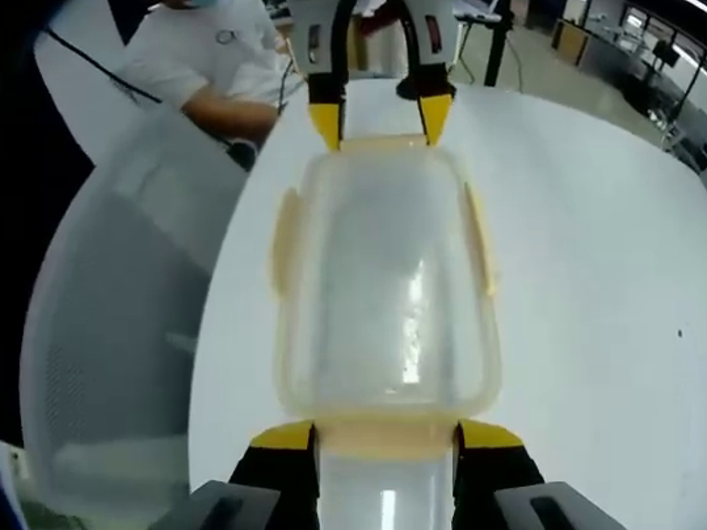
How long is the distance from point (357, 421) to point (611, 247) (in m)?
0.354

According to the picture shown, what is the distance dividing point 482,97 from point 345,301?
0.457 m

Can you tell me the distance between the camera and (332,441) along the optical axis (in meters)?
0.099

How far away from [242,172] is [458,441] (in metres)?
0.382

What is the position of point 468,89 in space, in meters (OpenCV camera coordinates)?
(0.203, -0.338, 0.415)

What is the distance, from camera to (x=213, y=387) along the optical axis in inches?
8.64

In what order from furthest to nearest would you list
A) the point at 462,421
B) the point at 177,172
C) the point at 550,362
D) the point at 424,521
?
the point at 177,172
the point at 550,362
the point at 424,521
the point at 462,421

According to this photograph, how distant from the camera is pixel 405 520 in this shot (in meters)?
0.146

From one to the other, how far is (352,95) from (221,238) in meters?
0.325

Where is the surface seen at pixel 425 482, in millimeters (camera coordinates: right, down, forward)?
(51, 167, 161)

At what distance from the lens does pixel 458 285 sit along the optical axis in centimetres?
18.1

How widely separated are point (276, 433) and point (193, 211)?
0.958 ft

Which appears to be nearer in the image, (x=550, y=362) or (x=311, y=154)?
(x=550, y=362)

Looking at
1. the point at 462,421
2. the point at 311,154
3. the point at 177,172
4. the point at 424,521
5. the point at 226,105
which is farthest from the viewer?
the point at 226,105

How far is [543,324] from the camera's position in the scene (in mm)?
206

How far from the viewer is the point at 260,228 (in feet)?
0.973

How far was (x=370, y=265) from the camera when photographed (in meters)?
0.196

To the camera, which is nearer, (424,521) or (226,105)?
(424,521)

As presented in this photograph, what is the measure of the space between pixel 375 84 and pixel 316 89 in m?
0.367

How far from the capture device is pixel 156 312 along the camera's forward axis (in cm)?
23.9

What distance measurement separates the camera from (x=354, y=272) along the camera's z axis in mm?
197

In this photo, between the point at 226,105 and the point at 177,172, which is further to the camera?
the point at 226,105

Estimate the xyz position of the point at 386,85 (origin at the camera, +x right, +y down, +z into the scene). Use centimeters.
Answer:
(5.0, -33.3, 43.5)
